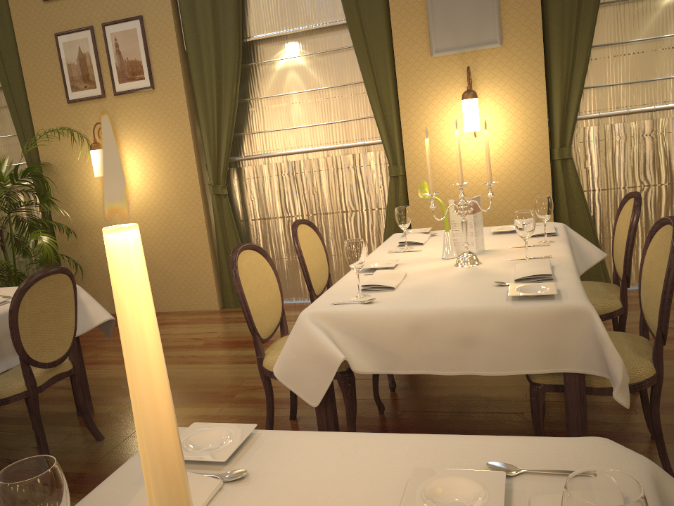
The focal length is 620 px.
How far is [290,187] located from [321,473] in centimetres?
442

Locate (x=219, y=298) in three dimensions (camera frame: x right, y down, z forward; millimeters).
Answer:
(-1081, 413, 5712)

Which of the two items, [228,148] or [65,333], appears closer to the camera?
[65,333]

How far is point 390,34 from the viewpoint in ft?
15.8

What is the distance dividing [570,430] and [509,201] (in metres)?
2.85

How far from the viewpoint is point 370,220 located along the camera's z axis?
209 inches

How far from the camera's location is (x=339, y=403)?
131 inches

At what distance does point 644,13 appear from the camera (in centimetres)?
448

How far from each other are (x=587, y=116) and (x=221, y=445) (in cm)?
419

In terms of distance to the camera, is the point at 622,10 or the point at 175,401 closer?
the point at 175,401

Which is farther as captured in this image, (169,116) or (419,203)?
(169,116)

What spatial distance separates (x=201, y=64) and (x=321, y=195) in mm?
1506

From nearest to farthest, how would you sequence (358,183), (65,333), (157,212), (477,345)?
(477,345)
(65,333)
(358,183)
(157,212)

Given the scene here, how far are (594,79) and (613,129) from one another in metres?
0.40

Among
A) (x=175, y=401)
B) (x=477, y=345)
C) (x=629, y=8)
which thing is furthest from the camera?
(x=629, y=8)

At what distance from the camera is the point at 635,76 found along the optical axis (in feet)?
15.0

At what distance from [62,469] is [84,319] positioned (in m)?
0.82

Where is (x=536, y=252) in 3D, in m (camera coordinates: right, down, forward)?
(0.92, 0.00, 2.89)

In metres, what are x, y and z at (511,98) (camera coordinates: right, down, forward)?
(1.29, -1.14, 4.63)

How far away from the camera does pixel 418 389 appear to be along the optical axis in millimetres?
3384

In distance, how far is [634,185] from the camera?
4.67m

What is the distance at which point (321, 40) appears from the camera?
5.17 metres

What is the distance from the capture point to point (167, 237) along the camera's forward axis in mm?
5702
